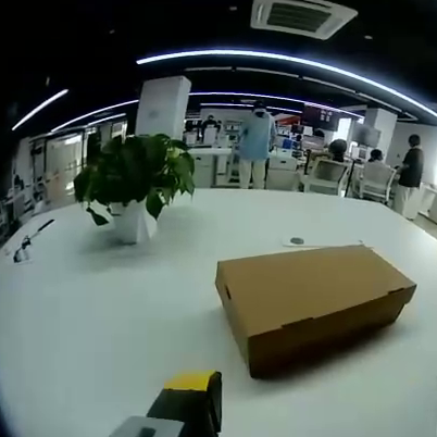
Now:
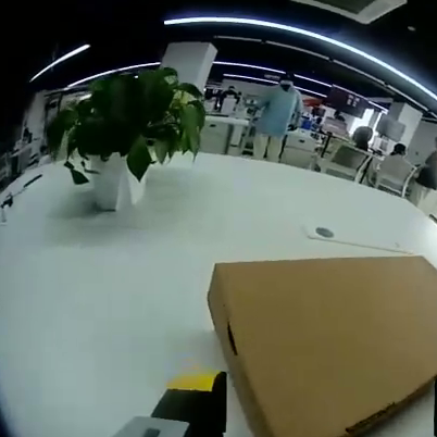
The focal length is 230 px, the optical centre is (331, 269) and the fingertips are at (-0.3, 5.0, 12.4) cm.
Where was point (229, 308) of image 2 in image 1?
[229, 284]
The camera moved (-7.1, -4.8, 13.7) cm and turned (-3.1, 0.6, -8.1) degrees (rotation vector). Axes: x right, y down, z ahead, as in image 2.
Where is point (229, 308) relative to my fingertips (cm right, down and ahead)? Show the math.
Match in image 1: (229, 284)
Lens distortion: too large to triangulate
Estimated depth ~ 14.8 cm
Right of the camera ~ -7.1 cm
Down from the camera ~ 2.7 cm
Offset = (right, down, depth) - fingertips = (-7.1, 2.7, 14.8) - (-0.3, 5.0, 12.4) = (-6.8, -2.3, 2.4) cm
Between the fingers? no
